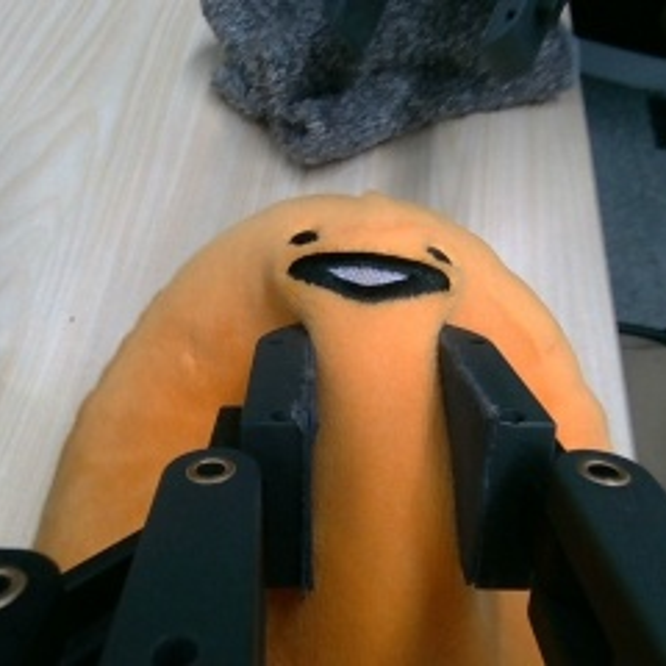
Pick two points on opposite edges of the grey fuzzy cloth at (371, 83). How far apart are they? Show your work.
Physical span ≈ 17.2 cm
Endpoints: (215, 83), (570, 83)
Span in the image = 570 - 215 = 355 px
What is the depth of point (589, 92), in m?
1.38
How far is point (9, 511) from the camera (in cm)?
18.5
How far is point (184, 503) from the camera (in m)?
0.07
